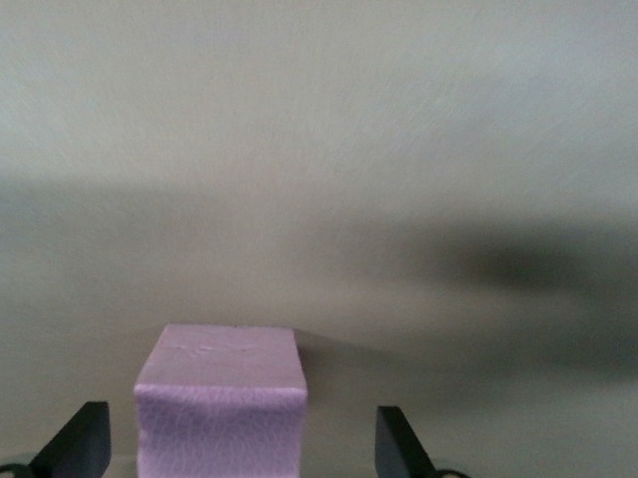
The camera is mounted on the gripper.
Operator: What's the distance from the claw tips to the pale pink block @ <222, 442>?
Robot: Close to 0.5 in.
